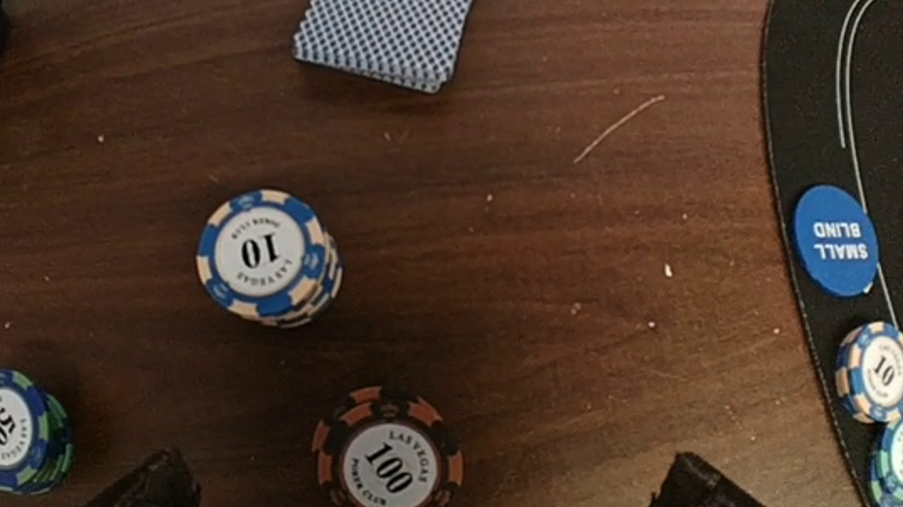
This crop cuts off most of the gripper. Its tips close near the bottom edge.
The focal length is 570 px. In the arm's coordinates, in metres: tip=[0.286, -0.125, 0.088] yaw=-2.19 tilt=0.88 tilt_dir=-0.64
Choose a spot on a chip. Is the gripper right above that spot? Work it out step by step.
Chip: pixel (388, 454)
Where the gripper would land: (419, 481)
Offset right in the picture ~ -0.008 m
Offset up in the picture ~ 0.008 m
Picture right, in the arm's axes = (cos(yaw), sin(yaw)) = (cos(-2.19), sin(-2.19)) = (-0.580, -0.814)
Picture up, in the arm's axes = (-sin(yaw), cos(yaw)) = (0.814, -0.580)
Move = offset right * picture right + offset up * picture up = -0.008 * (-0.580, -0.814) + 0.008 * (0.814, -0.580) = (0.011, 0.002) m
Goal = tip + move = (0.286, -0.125) + (0.011, 0.002) = (0.297, -0.123) m
Length of the move = sqrt(0.011**2 + 0.002**2) = 0.011 m
Lined up (within 0.02 m)? 0.011 < 0.02, so yes
